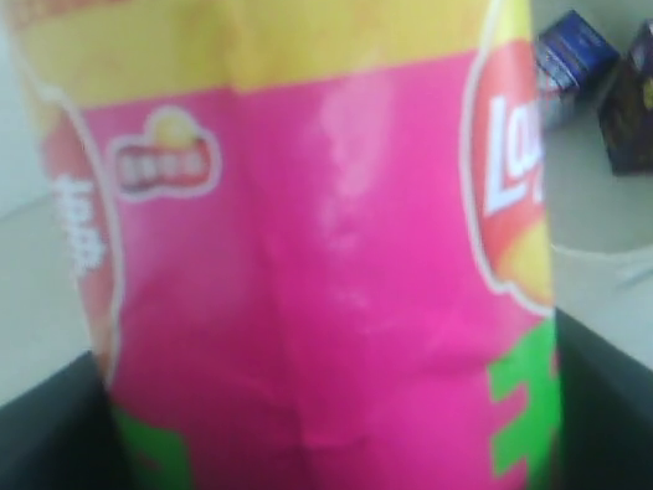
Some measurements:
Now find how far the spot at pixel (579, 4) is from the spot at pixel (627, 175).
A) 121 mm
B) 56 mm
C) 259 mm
A

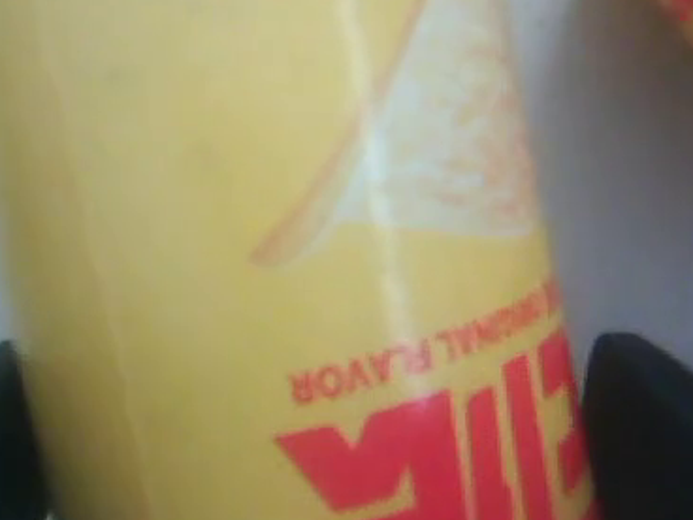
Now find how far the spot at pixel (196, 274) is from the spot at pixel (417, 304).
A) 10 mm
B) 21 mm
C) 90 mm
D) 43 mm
B

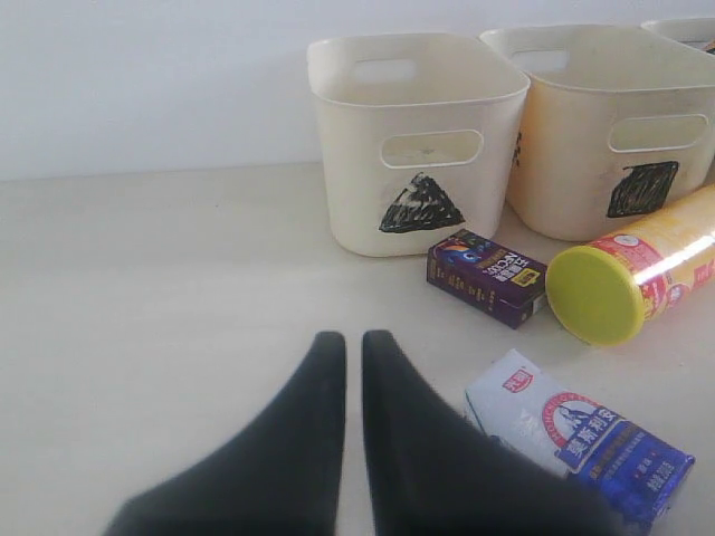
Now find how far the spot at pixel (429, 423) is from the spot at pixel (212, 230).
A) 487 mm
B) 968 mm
A

